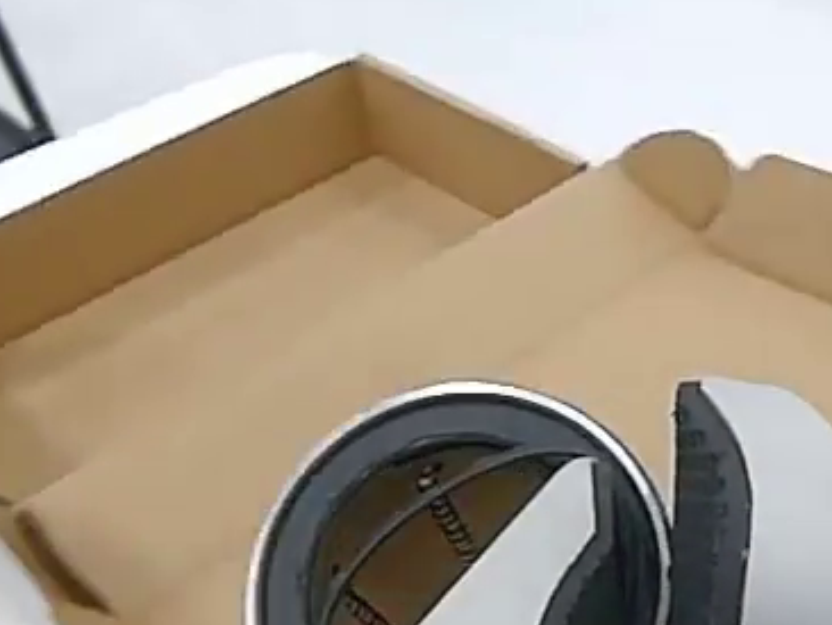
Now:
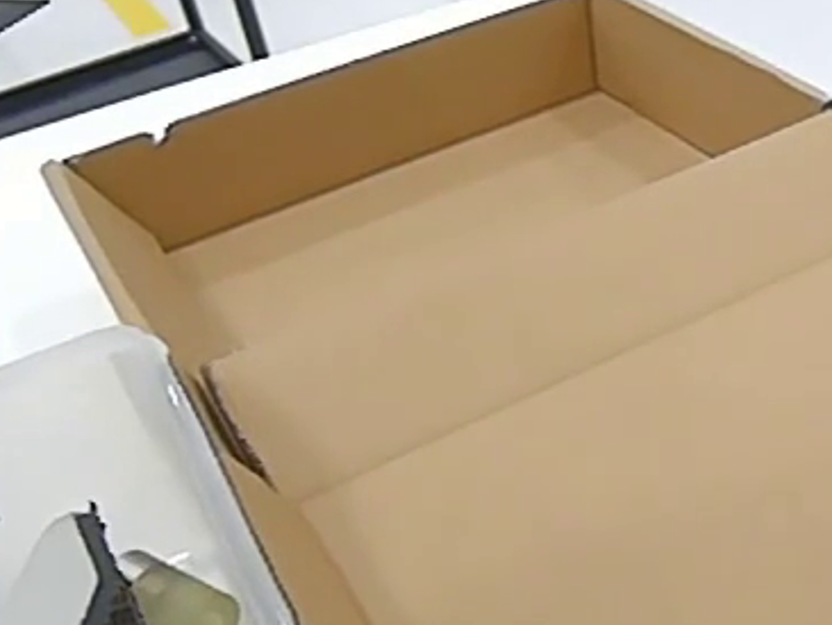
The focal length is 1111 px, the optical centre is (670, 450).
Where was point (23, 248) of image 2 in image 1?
out of view
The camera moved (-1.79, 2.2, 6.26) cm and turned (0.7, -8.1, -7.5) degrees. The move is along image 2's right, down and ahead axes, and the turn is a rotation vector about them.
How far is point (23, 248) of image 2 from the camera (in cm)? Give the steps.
Match in image 1: out of view, so can't triangulate
Depth ≈ 61.1 cm
